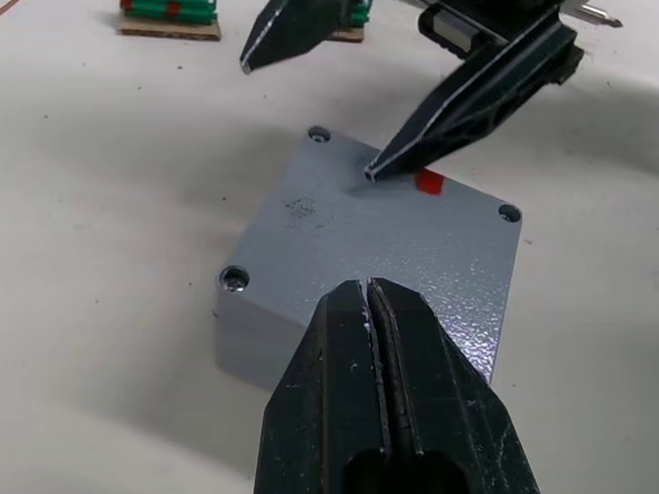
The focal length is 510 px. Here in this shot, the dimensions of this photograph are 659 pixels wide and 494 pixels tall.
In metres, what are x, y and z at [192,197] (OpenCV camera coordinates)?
(-0.056, -0.020, 0.206)

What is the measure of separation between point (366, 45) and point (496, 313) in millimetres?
208

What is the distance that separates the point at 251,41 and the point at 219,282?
9.1cm

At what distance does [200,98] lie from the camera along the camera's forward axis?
0.797 ft

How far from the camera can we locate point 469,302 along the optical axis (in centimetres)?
14.0

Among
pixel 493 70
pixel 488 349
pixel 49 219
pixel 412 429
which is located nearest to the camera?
pixel 412 429

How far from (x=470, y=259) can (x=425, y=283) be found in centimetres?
1.8

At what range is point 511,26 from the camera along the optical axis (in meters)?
0.169

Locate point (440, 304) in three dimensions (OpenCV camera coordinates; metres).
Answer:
(0.030, 0.016, 0.138)

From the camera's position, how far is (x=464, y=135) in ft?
0.521

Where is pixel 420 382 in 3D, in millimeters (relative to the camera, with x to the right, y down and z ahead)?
(12, 17, 65)

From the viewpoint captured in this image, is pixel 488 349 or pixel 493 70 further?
pixel 493 70

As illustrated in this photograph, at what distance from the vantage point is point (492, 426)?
6.2 cm

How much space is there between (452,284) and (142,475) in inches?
4.20

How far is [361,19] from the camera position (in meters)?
0.288

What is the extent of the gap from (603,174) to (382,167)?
0.180 m

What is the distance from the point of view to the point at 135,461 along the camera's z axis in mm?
148

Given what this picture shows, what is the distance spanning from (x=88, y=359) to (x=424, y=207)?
0.119 meters

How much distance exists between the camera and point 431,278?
142 millimetres

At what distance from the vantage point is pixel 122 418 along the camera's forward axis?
0.506ft

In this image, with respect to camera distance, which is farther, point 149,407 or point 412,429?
point 149,407

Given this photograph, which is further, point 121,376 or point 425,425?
point 121,376

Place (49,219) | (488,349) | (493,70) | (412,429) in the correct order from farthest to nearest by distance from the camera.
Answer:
1. (49,219)
2. (493,70)
3. (488,349)
4. (412,429)
